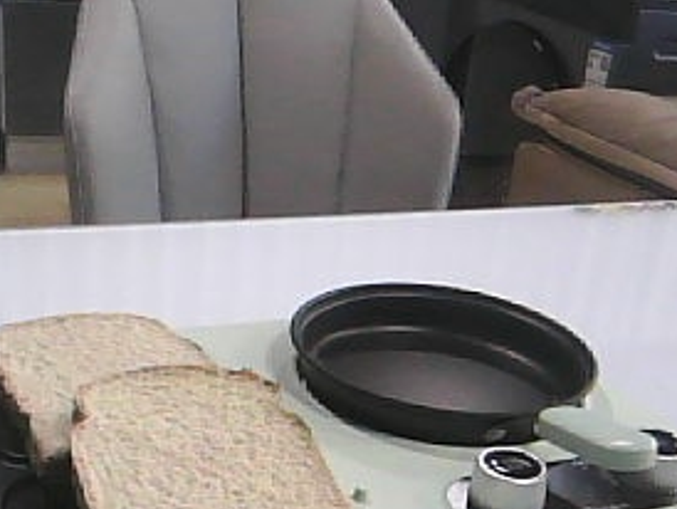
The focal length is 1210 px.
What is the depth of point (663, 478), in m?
0.564
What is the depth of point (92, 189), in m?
1.327
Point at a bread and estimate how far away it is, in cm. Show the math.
Location: (211, 495)
Edges: (80, 497), (329, 473)
Size in pixels = sqrt((329 - 80)^2 + (497 - 473)^2) = 250 px
True size: about 10.3 cm
Depth = focal length * true size / size in pixels = 1210 * 10.3 / 250 = 49.9 cm
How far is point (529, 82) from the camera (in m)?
2.417
